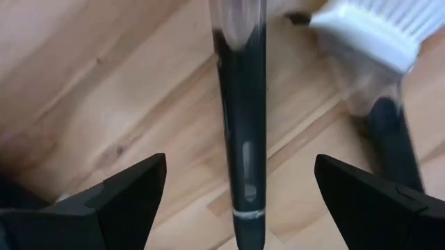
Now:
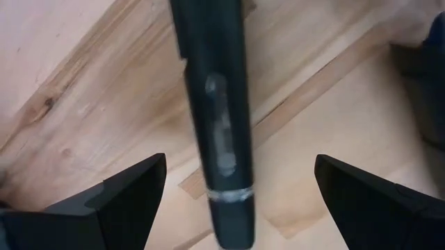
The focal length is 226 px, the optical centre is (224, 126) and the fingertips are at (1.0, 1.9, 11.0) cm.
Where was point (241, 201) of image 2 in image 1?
[259, 218]
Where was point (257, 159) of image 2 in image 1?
[268, 183]
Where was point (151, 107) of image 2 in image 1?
[193, 152]
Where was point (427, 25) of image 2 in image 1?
[371, 103]
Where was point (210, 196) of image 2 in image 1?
[235, 215]
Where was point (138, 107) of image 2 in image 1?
[183, 152]
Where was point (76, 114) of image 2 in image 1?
[138, 158]
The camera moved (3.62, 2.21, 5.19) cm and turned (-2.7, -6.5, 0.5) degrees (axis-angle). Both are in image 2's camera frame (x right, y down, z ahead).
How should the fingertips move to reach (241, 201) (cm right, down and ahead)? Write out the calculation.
Same point in image 1: (259, 218)
Lens distortion: small
Corrected for the turn = (259, 218) rotated by (2.7, 6.5, -0.5) degrees = (286, 207)
Parallax in x = 286 - 241 = 45 px
Pixels from centre = 286 - 224 = 62 px
Depth = (focal length * move right - pixels from centre * move ahead) / parallax = (226 * 3.62 - 62 * 5.19) / 45 = (818.12 - 321.78) / 45 = 496.34 / 45 = 11.0 cm
Right of the camera = (x - centre x) * depth / focal length = (241 - 224) * 11.0 / 226 = 0.8 cm
Down from the camera = (y - centre y) * depth / focal length = (201 - 126) * 11.0 / 226 = 3.7 cm
From the fingertips = (right, down, depth) - fingertips = (0.8, 3.7, 11.0) - (1.0, 1.9, 11.0) = (-0.2, 1.8, 0.0) cm
Would closing now pinch that exact spot? maybe
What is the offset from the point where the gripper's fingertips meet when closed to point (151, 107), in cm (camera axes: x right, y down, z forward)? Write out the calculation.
Same point in image 1: (193, 152)
Lens distortion: small
Corrected for the turn = (193, 152) rotated by (2.7, 6.5, -0.5) degrees = (219, 141)
Parallax in x = 219 - 151 = 68 px
Pixels from centre = 219 - 224 = -5 px
Depth = (focal length * move right - pixels from centre * move ahead) / parallax = (226 * 3.62 - (-5) * 5.19) / 68 = (818.12 - (-25.95)) / 68 = 844.07 / 68 = 12.4 cm
Right of the camera = (x - centre x) * depth / focal length = (151 - 224) * 12.4 / 226 = -4.0 cm
Down from the camera = (y - centre y) * depth / focal length = (107 - 126) * 12.4 / 226 = -1.0 cm
From the fingertips = (right, down, depth) - fingertips = (-4.0, -1.0, 12.4) - (1.0, 1.9, 11.0) = (-5.0, -2.9, 1.4) cm
Would closing now pinch that exact spot? no
